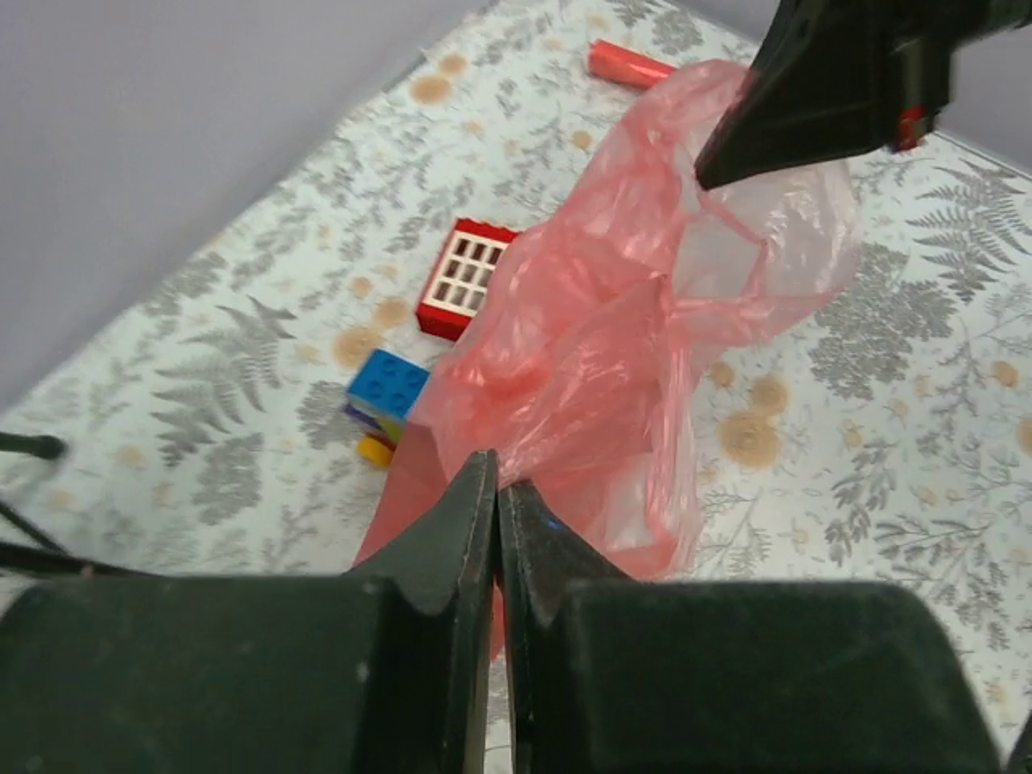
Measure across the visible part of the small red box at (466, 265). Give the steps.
True span ≈ 10.2 cm
Edge pixels: (432, 333), (488, 224)
Span in the image = √((488 - 432)² + (333 - 224)²) = 123 px
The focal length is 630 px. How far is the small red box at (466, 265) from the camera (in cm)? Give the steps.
Distance = focal length × true span / span in the image = 630 × 10.2 / 123 = 52.2 cm
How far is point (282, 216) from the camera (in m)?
0.572
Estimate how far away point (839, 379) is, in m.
0.492
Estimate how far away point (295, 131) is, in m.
0.588
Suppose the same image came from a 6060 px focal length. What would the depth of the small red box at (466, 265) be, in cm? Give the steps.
Distance = focal length × true span / span in the image = 6060 × 10.2 / 123 = 502.5 cm
